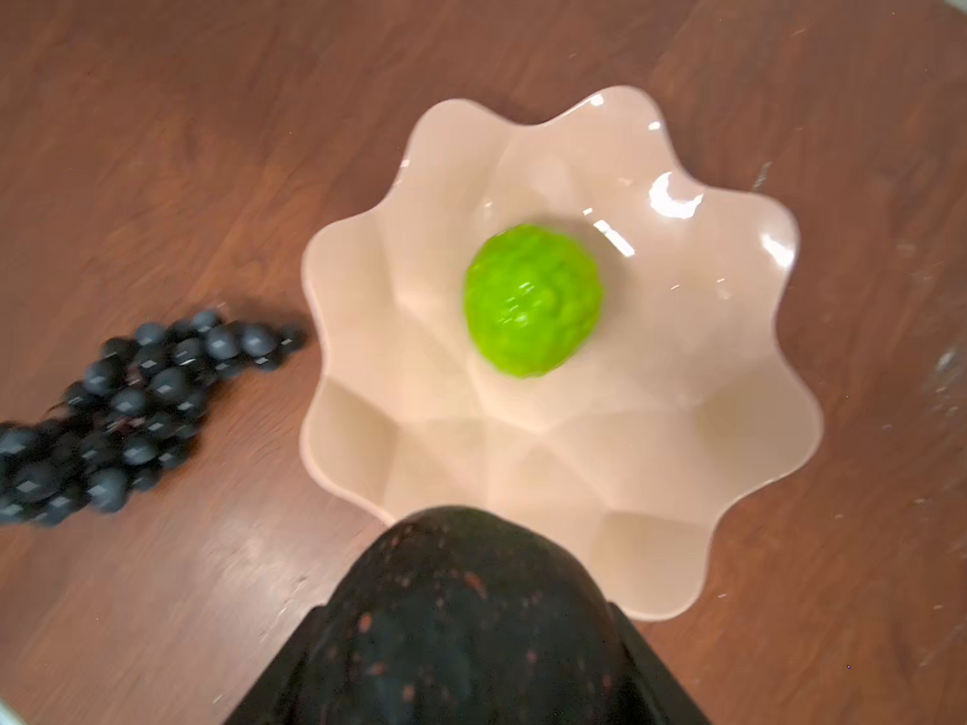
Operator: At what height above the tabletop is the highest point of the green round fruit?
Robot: 7.4cm.
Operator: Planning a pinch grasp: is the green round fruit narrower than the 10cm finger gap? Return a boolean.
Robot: True
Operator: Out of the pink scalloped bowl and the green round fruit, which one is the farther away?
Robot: The pink scalloped bowl.
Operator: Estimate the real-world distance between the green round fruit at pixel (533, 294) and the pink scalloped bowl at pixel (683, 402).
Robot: 10.9cm.
